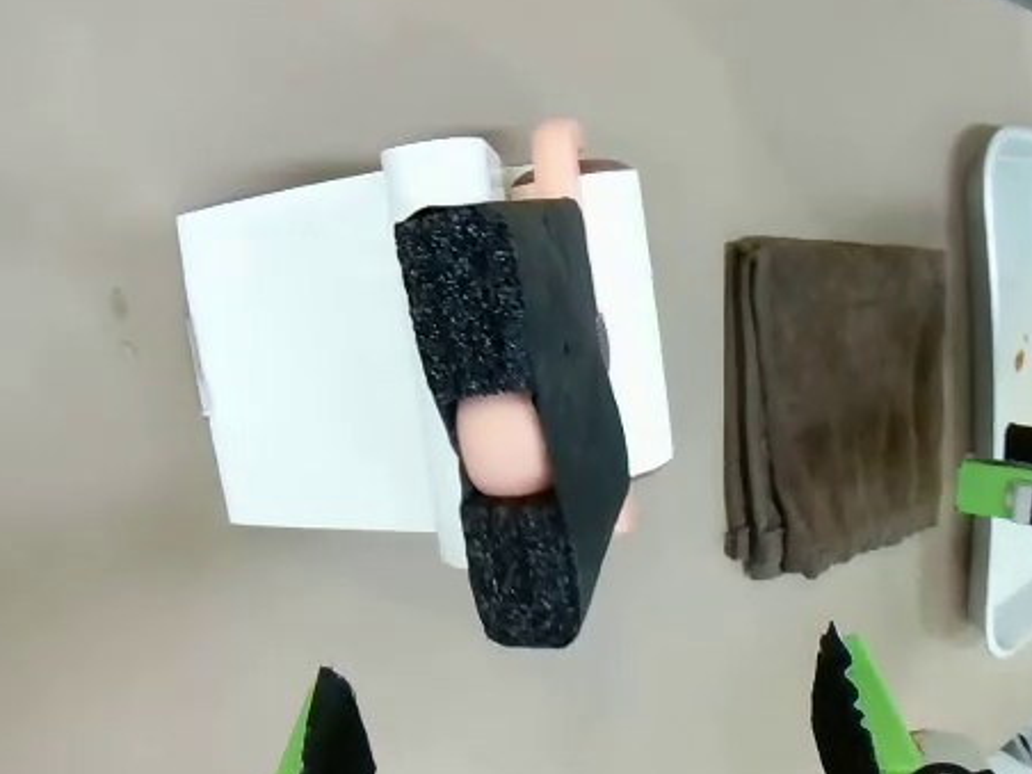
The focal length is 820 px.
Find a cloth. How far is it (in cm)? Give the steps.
Position in the image: (832, 341)
Endpoints: (832, 566), (836, 244)
Size in pixels = √((836 − 832)² + (566 − 244)²) = 322 px
Physical size ≈ 16.8 cm
Distance = focal length × physical size ÷ size in pixels = 820 × 16.8 ÷ 322 = 42.8 cm
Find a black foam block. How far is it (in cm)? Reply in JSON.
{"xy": [498, 275], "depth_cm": 13.1}
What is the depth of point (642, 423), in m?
0.273
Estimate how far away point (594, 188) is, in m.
0.249
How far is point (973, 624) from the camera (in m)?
0.538
